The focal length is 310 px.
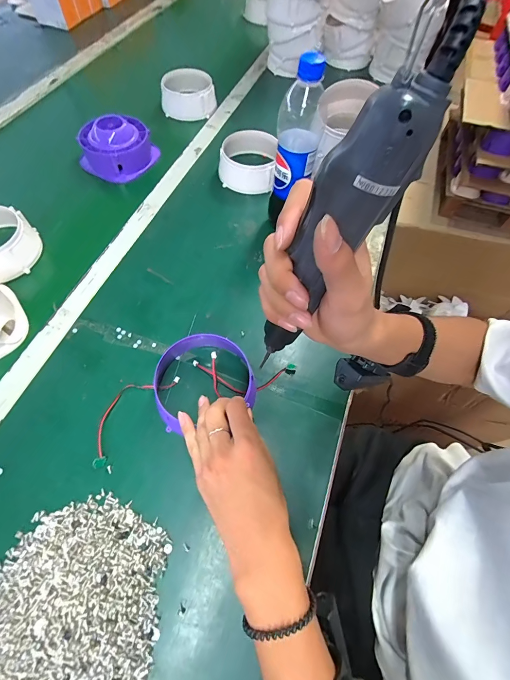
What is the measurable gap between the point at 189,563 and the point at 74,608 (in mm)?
106

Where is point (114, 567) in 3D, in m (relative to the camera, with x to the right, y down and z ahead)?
(-0.139, 0.225, 0.308)

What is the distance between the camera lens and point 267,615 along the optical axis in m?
0.244

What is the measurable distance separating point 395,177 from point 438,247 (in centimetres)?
87.7

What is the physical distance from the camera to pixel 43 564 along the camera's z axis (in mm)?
308

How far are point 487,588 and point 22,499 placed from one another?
472 mm

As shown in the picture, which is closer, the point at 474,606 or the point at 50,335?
the point at 474,606

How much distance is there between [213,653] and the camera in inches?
11.37

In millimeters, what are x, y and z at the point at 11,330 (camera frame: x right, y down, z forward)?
(-342, -13, 428)

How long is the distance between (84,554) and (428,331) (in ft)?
1.333

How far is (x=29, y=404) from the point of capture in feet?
1.269

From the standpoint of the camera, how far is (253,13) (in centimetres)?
103.9

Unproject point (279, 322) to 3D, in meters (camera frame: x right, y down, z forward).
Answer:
(0.018, -0.014, 0.239)

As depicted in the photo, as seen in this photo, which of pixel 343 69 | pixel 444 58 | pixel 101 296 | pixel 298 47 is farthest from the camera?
pixel 343 69

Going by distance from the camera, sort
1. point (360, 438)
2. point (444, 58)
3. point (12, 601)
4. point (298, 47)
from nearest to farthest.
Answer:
point (444, 58), point (12, 601), point (360, 438), point (298, 47)

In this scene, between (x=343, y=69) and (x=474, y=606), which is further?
(x=343, y=69)

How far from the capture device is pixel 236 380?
420 mm

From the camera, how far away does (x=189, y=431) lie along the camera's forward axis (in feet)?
1.066

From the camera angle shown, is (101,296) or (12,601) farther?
(101,296)

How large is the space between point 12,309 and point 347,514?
1.839ft

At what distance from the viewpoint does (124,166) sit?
1.959ft

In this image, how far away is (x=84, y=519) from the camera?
0.332 m

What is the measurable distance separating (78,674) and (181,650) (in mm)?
86
